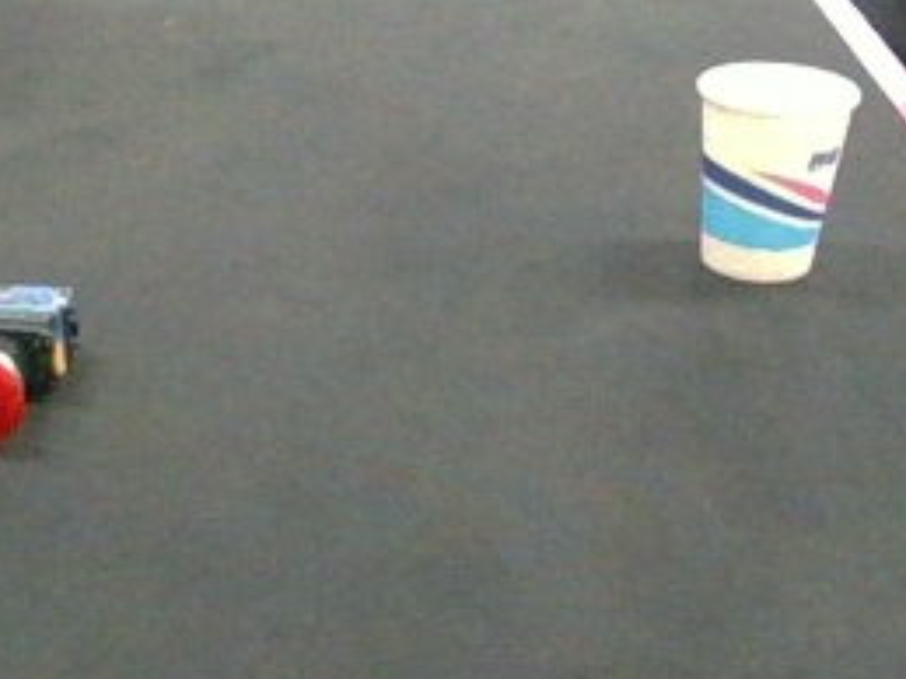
Query: To pick up the paper cup at (774,120), how wide is it across? I need it in cm.
Result: 5.9
Query: I'd like the distance from the camera to the dark matting at (547,663). I need it in cm.
Result: 44.1
Query: What is the real-world size of the paper cup at (774,120) at its longest? I need it in cm.
Result: 10.4
